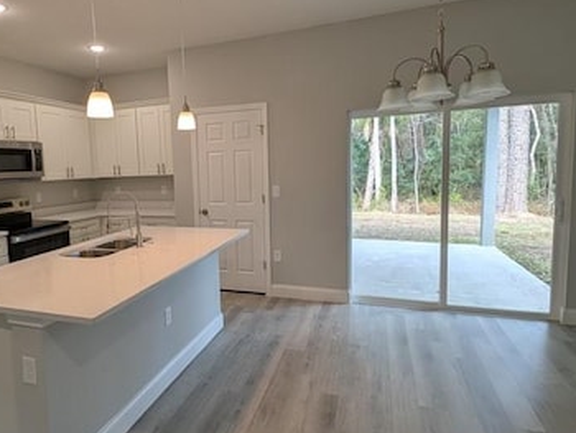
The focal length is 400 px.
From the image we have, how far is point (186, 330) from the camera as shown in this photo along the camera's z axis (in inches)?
115

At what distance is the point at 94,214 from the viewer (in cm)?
494

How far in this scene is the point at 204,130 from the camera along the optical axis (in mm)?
4412

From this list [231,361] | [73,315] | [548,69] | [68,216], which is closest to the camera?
[73,315]

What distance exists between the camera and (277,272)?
448 cm

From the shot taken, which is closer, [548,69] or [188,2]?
[188,2]

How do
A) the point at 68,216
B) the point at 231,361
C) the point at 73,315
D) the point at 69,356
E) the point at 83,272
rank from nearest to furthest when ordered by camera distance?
the point at 73,315 → the point at 69,356 → the point at 83,272 → the point at 231,361 → the point at 68,216

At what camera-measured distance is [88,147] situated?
16.4 feet

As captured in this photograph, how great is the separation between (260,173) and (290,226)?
652 mm

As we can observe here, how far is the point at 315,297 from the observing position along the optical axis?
440cm

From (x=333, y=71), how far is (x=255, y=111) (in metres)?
0.86

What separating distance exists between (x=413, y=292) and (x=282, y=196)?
1.69 metres

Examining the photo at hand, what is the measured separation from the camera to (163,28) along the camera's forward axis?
11.8ft

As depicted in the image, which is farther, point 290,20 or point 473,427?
point 290,20

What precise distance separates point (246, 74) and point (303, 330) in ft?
8.69

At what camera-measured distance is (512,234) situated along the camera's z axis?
14.8ft

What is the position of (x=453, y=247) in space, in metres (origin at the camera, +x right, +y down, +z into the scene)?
(1.50, 0.29, 4.23)

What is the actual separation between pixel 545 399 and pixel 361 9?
319cm

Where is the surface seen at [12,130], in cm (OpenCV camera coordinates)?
(-300, -93, 381)

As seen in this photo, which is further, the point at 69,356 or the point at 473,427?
the point at 473,427

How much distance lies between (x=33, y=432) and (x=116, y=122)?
164 inches

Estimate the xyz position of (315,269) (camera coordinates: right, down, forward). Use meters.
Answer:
(0.22, 0.55, 4.37)

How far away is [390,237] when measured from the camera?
4.68m
